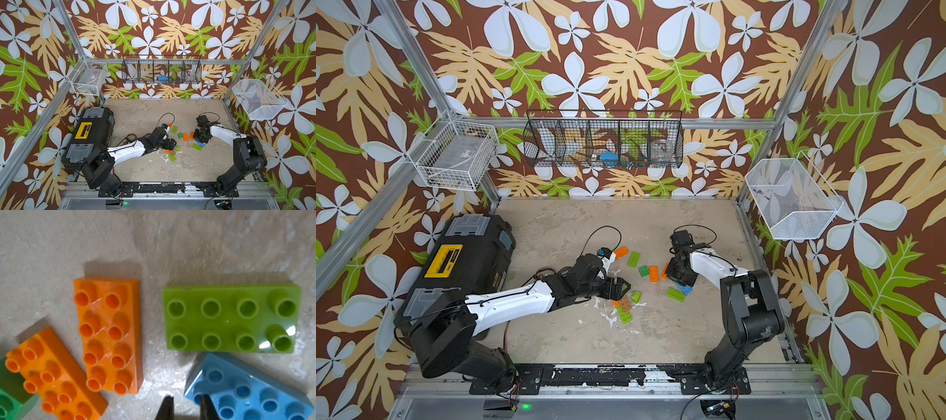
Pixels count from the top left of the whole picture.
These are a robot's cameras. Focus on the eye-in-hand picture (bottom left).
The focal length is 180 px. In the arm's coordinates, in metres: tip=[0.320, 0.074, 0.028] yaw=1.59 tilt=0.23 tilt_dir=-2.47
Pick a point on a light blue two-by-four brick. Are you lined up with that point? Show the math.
Light blue two-by-four brick: at (250, 402)
Where the gripper would land: (188, 392)
Offset right in the image ≈ 0.034 m
Offset up in the image ≈ -0.002 m
Image right, in the arm's axes = (cos(yaw), sin(yaw)) = (cos(1.59), sin(1.59)) = (-0.019, 1.000)
Image up, in the arm's axes = (-sin(yaw), cos(yaw)) = (-1.000, -0.019)
Move = offset right × image right + offset up × image up = 0.034 × (-0.019, 1.000) + (-0.002) × (-1.000, -0.019) = (0.001, 0.034) m
Goal = tip + move = (0.320, 0.074) + (0.001, 0.034) = (0.321, 0.108) m
Length of the move = √(0.001² + 0.034²) = 0.034 m
Lined up (within 0.02 m)? 0.034 ≥ 0.02, so no
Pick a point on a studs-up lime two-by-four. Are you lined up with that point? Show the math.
Studs-up lime two-by-four: at (231, 318)
Where the gripper would land: (188, 392)
Offset right in the image ≈ 0.021 m
Offset up in the image ≈ 0.044 m
Image right, in the arm's axes = (cos(yaw), sin(yaw)) = (cos(1.59), sin(1.59)) = (-0.019, 1.000)
Image up, in the arm's axes = (-sin(yaw), cos(yaw)) = (-1.000, -0.019)
Move = offset right × image right + offset up × image up = 0.021 × (-0.019, 1.000) + 0.044 × (-1.000, -0.019) = (-0.044, 0.020) m
Goal = tip + move = (0.320, 0.074) + (-0.044, 0.020) = (0.276, 0.094) m
Length of the move = √((-0.044)² + 0.020²) = 0.048 m
Lined up (within 0.02 m)? 0.048 ≥ 0.02, so no
